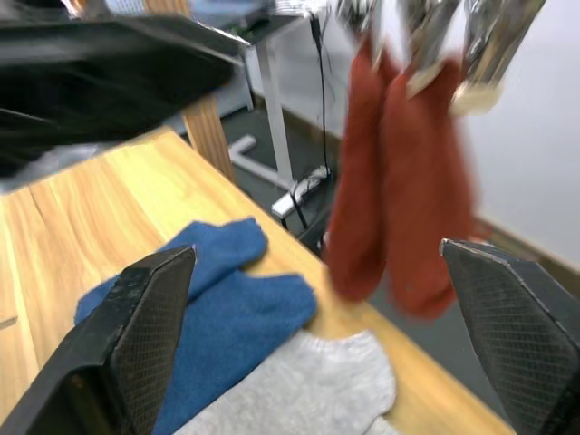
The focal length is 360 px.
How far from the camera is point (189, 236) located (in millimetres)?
357

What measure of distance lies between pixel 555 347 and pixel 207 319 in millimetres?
257

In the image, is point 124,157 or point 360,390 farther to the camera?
point 124,157

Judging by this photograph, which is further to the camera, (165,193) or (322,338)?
(165,193)

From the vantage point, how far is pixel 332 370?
0.796 feet

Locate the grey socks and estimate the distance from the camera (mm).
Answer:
[307,391], 236 mm

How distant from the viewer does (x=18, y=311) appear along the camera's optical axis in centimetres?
32.0

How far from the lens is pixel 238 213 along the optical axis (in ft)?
1.28

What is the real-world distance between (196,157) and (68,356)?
440 millimetres

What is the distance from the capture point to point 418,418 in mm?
223

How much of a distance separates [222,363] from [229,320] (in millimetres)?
35

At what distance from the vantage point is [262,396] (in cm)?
23.6

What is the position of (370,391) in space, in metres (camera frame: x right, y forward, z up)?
(0.052, 0.229, -0.115)

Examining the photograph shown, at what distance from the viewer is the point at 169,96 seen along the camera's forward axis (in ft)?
0.30

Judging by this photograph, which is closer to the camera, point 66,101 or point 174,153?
point 66,101

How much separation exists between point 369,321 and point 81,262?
0.29m

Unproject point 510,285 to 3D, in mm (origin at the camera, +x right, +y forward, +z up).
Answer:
(46, 73, -14)

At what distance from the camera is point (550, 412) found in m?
0.06

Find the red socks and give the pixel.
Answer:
[398,200]
